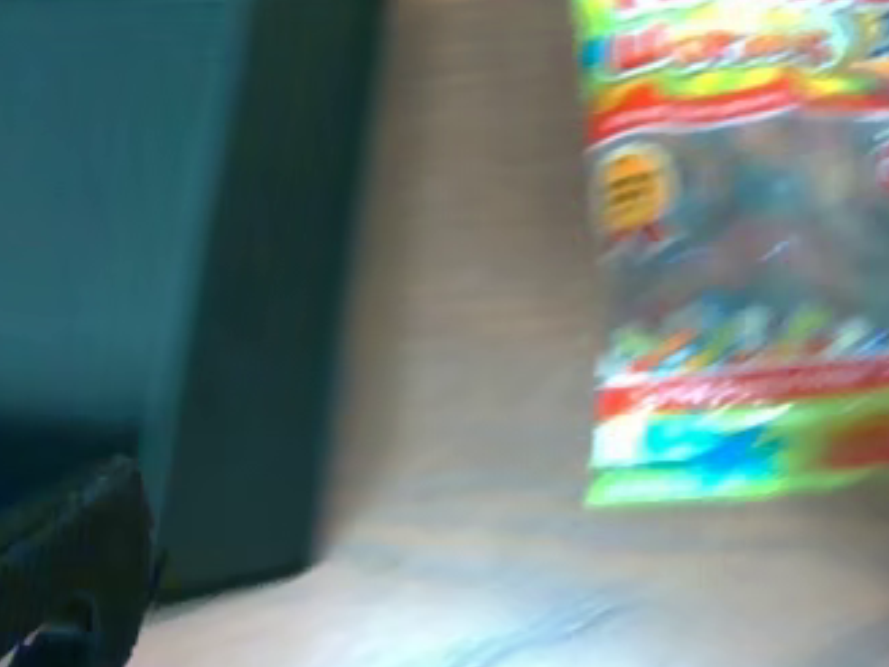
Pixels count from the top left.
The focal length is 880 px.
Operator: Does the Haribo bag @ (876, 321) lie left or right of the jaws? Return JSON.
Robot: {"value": "right"}
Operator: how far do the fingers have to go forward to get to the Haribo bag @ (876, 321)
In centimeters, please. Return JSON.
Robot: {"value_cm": 11.7}
